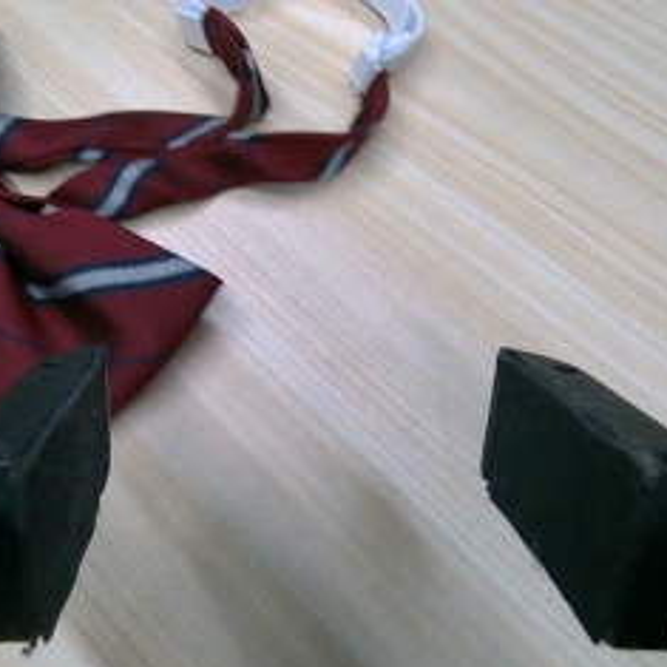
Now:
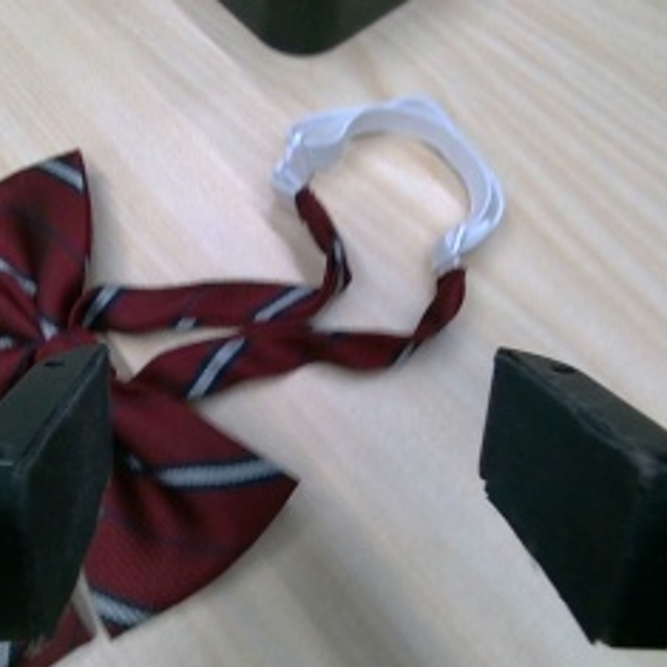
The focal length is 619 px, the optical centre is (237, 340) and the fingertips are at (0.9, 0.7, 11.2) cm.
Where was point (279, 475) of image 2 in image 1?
[198, 272]
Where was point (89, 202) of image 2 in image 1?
out of view
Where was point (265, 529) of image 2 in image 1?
[188, 333]
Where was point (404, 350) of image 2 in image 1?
[329, 159]
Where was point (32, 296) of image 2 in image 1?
out of view
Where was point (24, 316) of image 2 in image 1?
out of view
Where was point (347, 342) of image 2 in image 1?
[266, 148]
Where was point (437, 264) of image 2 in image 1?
[359, 80]
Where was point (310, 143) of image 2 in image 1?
out of view
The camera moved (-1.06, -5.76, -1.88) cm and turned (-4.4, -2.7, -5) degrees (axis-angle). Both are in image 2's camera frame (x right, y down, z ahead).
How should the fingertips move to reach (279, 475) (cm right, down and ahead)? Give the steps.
Same point in image 1: (198, 272)
Lens distortion: small
Without the rotation = (198, 272) rotated by (4.4, 2.7, 5) degrees = (235, 222)
Disparity in y = 222 - 475 = -253 px
Pixels from centre = 222 - 340 = -118 px
Depth = (focal length * move down - pixels from centre * move ahead) / disparity = (619 * (-5.76) - (-118) * (-1.88)) / (-253) = (-3565.44 - 221.84) / (-253) = -3787.28 / (-253) = 15.0 cm
Right of the camera = (x - centre x) * depth / focal length = (279 - 237) * 15.0 / 619 = 1.0 cm
Down from the camera = (y - centre y) * depth / focal length = (475 - 340) * 15.0 / 619 = 3.3 cm
Offset = (right, down, depth) - fingertips = (1.0, 3.3, 15.0) - (0.9, 0.7, 11.2) = (0.1, 2.6, 3.8) cm
Between the fingers? no
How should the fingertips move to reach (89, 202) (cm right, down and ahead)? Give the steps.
Same point in image 1: out of view, so can't triangulate
Estimated depth: about 17.5 cm
Right of the camera = (x - centre x) * depth / focal length = (89 - 237) * 17.5 / 619 = -4.2 cm
Down from the camera = (y - centre y) * depth / focal length = (202 - 340) * 17.5 / 619 = -3.9 cm
Offset = (right, down, depth) - fingertips = (-4.2, -3.9, 17.5) - (0.9, 0.7, 11.2) = (-5.1, -4.6, 6.3) cm
Between the fingers? no
